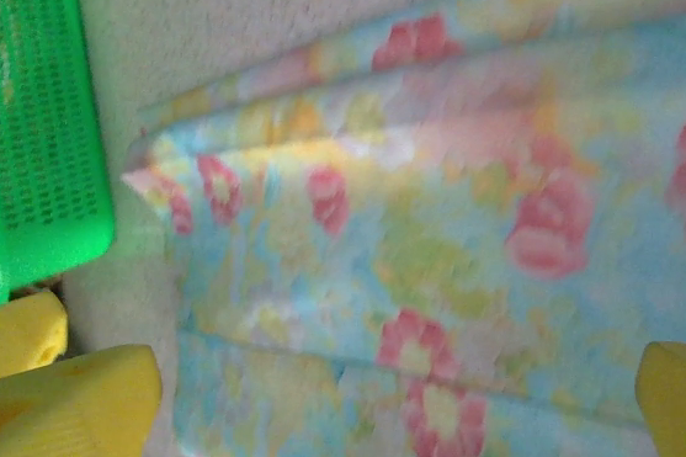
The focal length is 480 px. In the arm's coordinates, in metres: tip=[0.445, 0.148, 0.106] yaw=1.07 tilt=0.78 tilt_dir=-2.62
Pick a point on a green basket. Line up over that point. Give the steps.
Green basket: at (52, 196)
Going straight down, the gripper lands at: (564, 276)
Gap right in the image ≈ -0.404 m
Gap up in the image ≈ 0.009 m
Image right, in the arm's axes = (cos(yaw), sin(yaw)) = (cos(1.07), sin(1.07)) = (0.480, 0.877)
Image up, in the arm's axes = (-sin(yaw), cos(yaw)) = (-0.877, 0.480)
Move = gap right * image right + gap up * image up = -0.404 * (0.480, 0.877) + 0.009 * (-0.877, 0.480) = (-0.202, -0.350) m
Goal = tip + move = (0.445, 0.148) + (-0.202, -0.350) = (0.243, -0.202) m
Distance to move = sqrt((-0.202)^2 + (-0.350)^2) = 0.404 m
Lined up before the move (within 0.02 m)? 0.404 >= 0.02, so no
